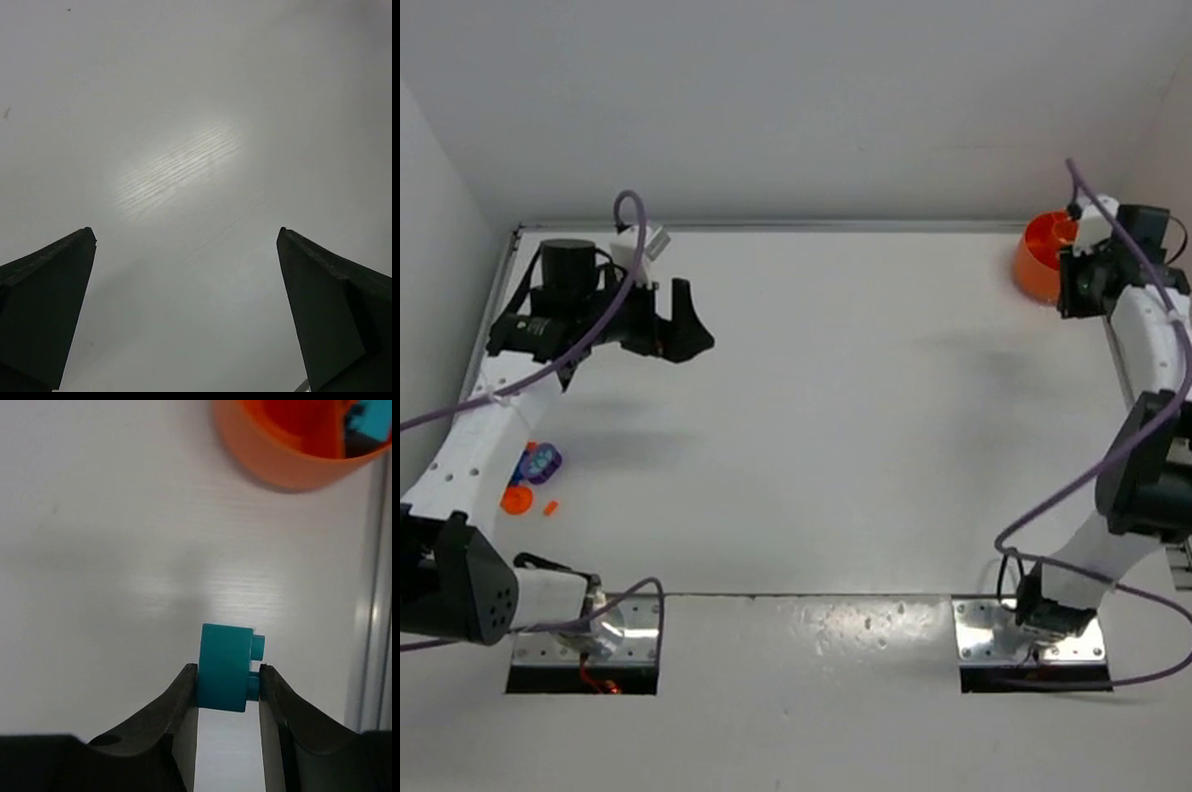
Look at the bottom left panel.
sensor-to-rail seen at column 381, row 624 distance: 33.8cm
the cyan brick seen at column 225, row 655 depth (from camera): 13.5cm
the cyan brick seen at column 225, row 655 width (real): 2.1cm
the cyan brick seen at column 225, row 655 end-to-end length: 3.2cm
